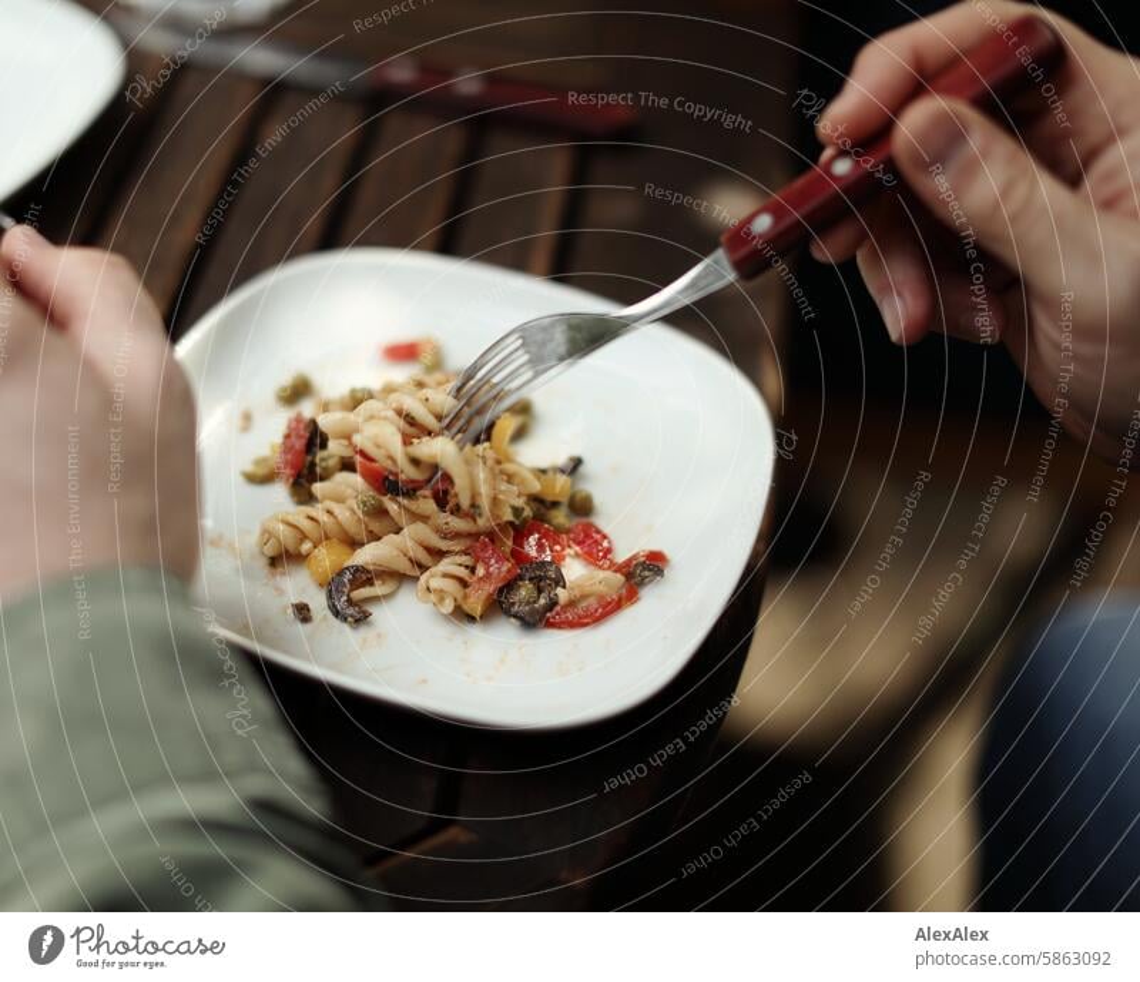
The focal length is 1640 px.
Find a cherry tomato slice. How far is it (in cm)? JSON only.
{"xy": [592, 610], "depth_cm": 46.7}
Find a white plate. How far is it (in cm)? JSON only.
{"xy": [597, 412], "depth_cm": 52.2}
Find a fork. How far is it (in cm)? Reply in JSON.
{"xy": [745, 238], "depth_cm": 45.7}
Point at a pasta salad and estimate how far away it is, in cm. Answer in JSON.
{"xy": [438, 513], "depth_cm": 47.3}
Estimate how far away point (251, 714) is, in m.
0.456
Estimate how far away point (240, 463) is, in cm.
50.4
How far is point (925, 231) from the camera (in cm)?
49.1
